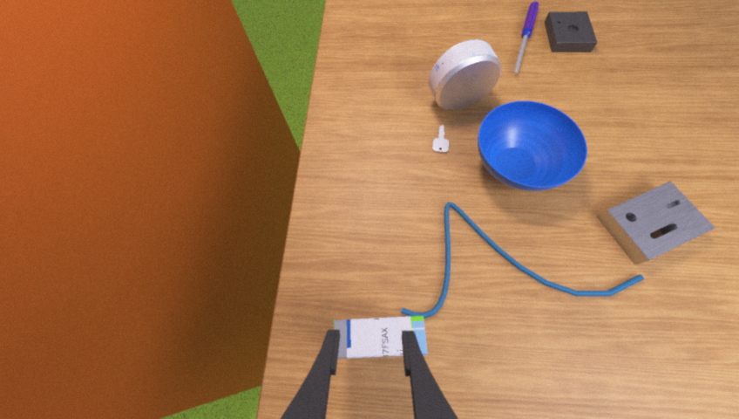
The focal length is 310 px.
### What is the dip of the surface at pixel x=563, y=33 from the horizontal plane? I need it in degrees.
1 deg.

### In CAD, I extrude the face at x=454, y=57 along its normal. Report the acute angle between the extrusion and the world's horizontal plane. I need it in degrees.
61 deg.

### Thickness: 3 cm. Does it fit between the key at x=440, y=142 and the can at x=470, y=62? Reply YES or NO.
NO.

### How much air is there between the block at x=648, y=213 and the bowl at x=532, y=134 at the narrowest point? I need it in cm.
5 cm.

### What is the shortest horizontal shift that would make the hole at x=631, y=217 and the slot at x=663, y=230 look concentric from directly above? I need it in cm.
3 cm.

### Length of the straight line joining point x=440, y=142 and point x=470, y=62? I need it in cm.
10 cm.

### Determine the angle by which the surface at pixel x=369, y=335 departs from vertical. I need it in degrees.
90 deg.

